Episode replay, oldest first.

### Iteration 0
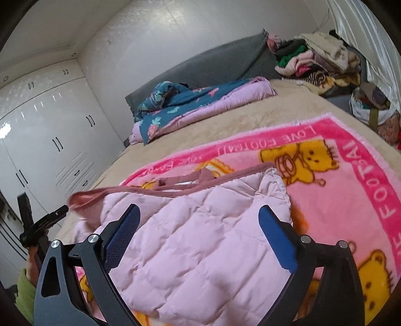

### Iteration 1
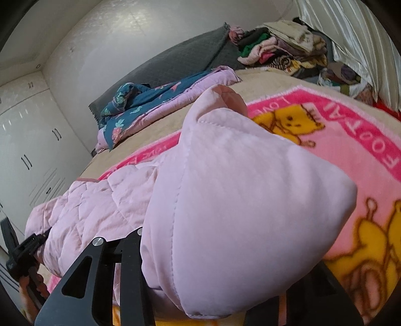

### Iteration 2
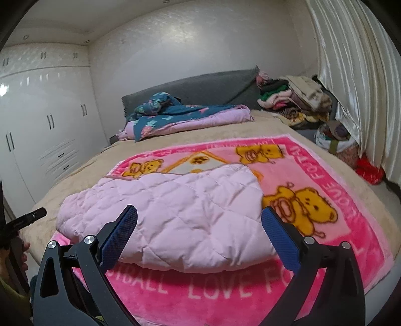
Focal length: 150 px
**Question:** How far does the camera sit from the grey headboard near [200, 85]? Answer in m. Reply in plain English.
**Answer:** Around 1.98 m.

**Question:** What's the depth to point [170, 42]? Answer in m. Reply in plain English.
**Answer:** The camera is 1.84 m from point [170, 42].

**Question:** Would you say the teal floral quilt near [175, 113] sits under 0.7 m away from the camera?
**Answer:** No.

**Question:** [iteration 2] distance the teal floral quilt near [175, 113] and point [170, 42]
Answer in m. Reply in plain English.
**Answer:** They're about 1.40 m apart.

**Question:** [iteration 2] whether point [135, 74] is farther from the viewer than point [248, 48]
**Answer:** Yes.

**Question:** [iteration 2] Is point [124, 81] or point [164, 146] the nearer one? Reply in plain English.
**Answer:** Point [164, 146] is nearer the lens.

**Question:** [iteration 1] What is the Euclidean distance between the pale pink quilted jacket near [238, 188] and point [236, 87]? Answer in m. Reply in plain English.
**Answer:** It comes to 0.95 m.

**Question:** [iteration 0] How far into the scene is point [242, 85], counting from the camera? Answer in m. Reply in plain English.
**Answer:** About 1.05 m from the camera.

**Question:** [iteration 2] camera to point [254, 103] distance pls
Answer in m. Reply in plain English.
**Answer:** Maybe 1.95 m.

